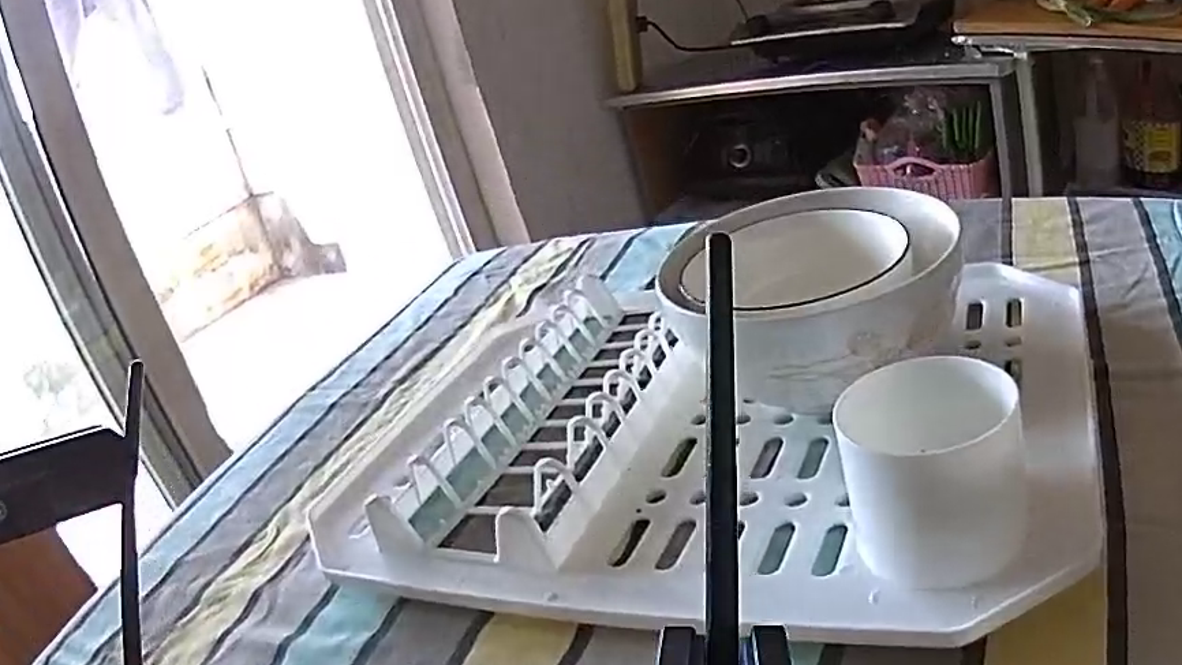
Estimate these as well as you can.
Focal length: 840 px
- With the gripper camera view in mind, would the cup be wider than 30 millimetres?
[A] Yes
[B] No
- A
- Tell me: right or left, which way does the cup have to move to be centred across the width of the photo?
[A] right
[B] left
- B
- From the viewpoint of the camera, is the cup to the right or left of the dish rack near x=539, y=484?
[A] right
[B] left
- A
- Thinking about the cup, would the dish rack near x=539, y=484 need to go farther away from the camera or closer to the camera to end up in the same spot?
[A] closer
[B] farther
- A
